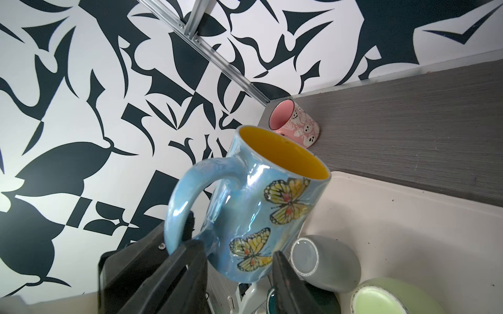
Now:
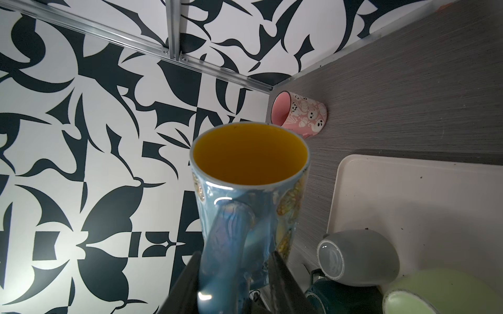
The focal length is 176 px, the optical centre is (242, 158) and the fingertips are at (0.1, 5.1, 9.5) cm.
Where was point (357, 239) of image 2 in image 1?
[331, 243]
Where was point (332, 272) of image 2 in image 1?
[304, 267]
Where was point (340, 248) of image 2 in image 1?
[317, 246]
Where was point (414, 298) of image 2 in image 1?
[384, 292]
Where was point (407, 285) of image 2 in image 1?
[377, 283]
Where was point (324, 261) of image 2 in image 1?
[299, 256]
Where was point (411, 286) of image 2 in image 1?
[380, 284]
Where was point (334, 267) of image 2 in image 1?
[308, 261]
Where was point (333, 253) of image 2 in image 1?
[310, 249]
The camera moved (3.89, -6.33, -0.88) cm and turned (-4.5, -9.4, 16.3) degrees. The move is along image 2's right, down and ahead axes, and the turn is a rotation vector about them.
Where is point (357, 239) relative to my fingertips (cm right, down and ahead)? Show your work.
In image 1: (331, 243)
Lens distortion: small
Corrected for the turn = (331, 243) rotated by (4.5, 9.4, -16.3) degrees = (388, 201)
Shift in y = 201 - 239 = -38 px
Pixels from centre = 201 - 158 = 43 px
Depth = (focal length × move down - pixels from centre × move ahead) / shift = (176 × (-6.33) - 43 × (-0.88)) / (-38) = (-1114.08 - (-37.84)) / (-38) = -1076.24 / (-38) = 28.3 cm
Right of the camera ≈ 18.6 cm
Down from the camera ≈ 12.1 cm
From the fingertips = (right, down, depth) - fingertips = (18.6, 12.1, 28.3) - (0.1, 5.1, 9.5) = (18.5, 7.0, 18.8) cm
Between the fingers? no
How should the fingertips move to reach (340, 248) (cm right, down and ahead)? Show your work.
In image 1: (317, 246)
Lens distortion: small
Corrected for the turn = (317, 246) rotated by (4.5, 9.4, -16.3) degrees = (373, 207)
Shift in y = 207 - 248 = -41 px
Pixels from centre = 207 - 158 = 49 px
Depth = (focal length × move down - pixels from centre × move ahead) / shift = (176 × (-6.33) - 49 × (-0.88)) / (-41) = (-1114.08 - (-43.12)) / (-41) = -1070.96 / (-41) = 26.1 cm
Right of the camera ≈ 14.7 cm
Down from the camera ≈ 12.5 cm
From the fingertips = (right, down, depth) - fingertips = (14.7, 12.5, 26.1) - (0.1, 5.1, 9.5) = (14.6, 7.4, 16.6) cm
Between the fingers? no
